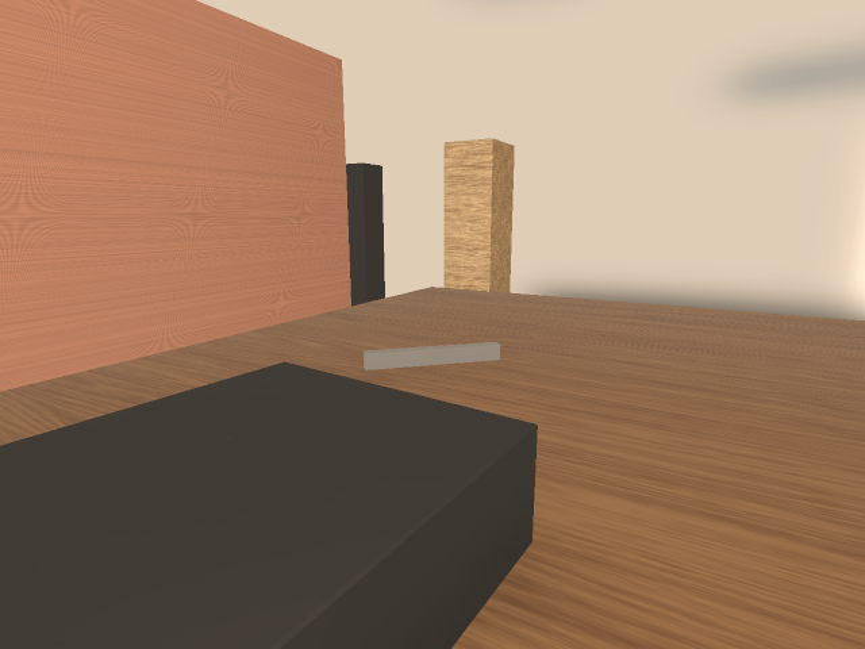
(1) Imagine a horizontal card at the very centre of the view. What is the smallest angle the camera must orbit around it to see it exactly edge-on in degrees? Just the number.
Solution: 12
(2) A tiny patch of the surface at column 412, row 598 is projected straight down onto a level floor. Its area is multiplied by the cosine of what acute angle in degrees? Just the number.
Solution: 90
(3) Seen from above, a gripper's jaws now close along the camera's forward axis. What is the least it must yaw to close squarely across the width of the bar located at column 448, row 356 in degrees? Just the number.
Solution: 14
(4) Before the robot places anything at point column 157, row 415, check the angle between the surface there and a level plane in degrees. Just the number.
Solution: 0
